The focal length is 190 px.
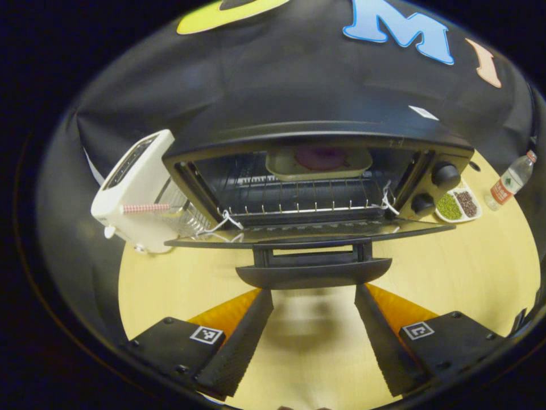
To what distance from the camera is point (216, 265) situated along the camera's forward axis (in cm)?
28.2

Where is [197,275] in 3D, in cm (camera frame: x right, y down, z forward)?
(-14.0, 13.7, 27.9)

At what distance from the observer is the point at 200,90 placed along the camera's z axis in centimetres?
38.9

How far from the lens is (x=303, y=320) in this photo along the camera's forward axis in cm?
20.1

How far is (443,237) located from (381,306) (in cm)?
26.2

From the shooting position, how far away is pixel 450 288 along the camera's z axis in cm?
15.4

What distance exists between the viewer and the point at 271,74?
35.7 cm

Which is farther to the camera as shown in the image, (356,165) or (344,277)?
(356,165)

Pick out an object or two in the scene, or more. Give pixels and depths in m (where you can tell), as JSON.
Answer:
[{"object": "black electric oven", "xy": [318, 142]}, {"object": "pale tray", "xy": [280, 166], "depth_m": 0.271}, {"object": "water bottle", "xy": [509, 183]}, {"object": "wire rack", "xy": [186, 216]}, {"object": "handle", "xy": [313, 273], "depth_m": 0.109}, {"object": "white toaster", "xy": [133, 190]}]

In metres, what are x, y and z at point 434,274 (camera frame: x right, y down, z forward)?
(0.247, 0.127, 0.181)

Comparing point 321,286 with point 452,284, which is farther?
point 452,284

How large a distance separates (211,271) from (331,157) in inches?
11.22

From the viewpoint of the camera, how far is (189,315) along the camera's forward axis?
23.7 centimetres

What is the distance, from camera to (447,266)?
7.02 inches

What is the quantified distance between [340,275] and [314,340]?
0.17 metres

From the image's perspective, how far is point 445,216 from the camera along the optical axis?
22.9 centimetres

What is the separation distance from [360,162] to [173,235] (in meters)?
0.39

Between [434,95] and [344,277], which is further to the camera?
[434,95]
